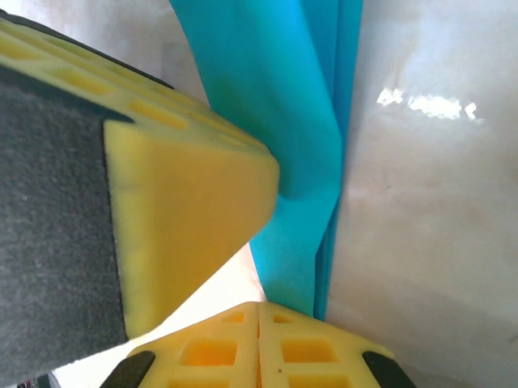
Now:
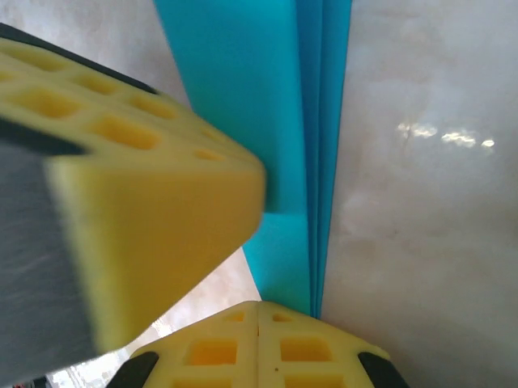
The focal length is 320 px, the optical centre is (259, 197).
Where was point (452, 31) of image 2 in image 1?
out of view
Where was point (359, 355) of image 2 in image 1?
on the gripper
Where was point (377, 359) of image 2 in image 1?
on the gripper
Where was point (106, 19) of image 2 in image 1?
out of view
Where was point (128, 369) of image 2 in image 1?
on the gripper
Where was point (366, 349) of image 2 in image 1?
on the gripper
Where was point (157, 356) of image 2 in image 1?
on the gripper
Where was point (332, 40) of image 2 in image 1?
out of view
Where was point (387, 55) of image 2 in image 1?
out of view
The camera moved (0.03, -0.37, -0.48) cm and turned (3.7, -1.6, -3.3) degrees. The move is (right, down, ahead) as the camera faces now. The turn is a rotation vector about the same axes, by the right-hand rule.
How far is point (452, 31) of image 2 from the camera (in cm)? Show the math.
In image 1: out of view, so can't triangulate
Depth by eye ≈ 5.3 cm
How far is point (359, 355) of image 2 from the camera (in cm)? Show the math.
In image 1: it moves with the camera, so can't triangulate
Depth by eye ≈ 6.2 cm
